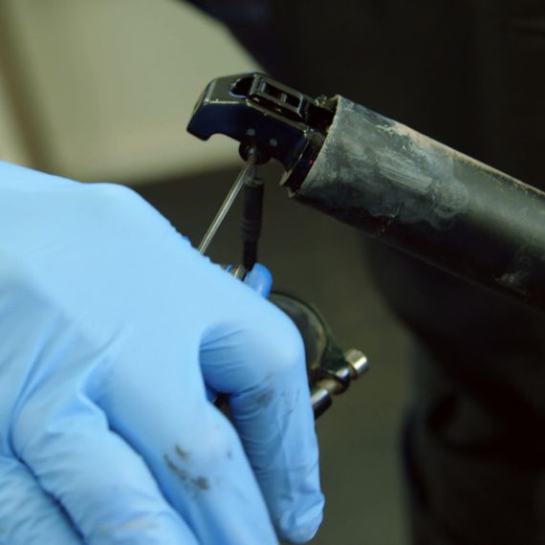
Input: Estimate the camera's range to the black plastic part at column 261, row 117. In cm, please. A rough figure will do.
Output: 28 cm
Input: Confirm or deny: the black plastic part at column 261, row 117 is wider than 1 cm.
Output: Yep
